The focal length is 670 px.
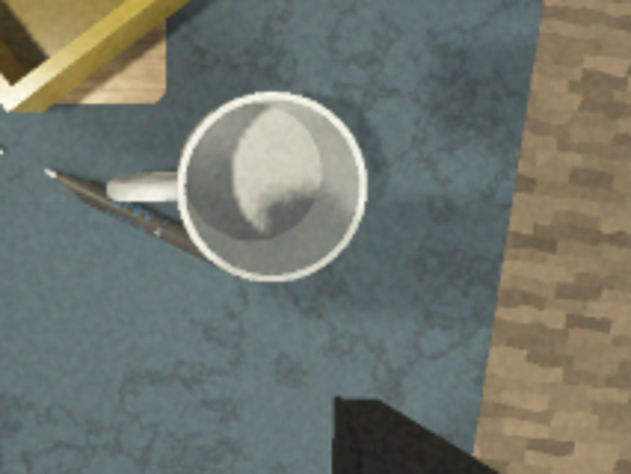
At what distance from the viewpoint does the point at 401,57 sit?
1.325 feet

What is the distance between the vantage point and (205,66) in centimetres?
38.2

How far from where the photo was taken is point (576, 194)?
145.6cm

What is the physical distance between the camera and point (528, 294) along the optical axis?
1.473 meters

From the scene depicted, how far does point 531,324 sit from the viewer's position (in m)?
1.486

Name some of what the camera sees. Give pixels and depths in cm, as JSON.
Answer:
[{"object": "mug", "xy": [262, 188], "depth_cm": 39.7}, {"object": "marker", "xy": [131, 214], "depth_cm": 37.5}]

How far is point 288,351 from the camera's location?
0.422 metres
